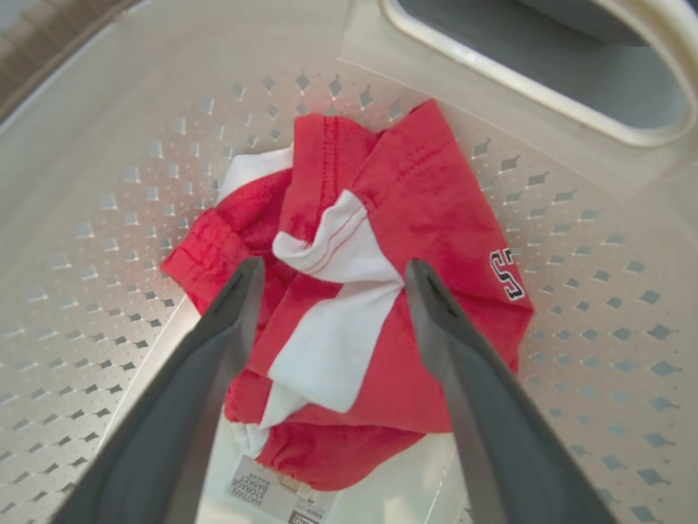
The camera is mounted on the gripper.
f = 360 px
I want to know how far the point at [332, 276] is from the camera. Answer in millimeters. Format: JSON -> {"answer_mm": 149}
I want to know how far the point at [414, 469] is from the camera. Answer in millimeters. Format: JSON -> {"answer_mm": 213}
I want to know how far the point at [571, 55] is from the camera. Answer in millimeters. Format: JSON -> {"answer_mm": 306}
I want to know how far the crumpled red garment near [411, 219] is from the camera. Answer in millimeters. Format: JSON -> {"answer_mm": 150}
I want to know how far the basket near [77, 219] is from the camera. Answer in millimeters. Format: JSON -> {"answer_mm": 100}
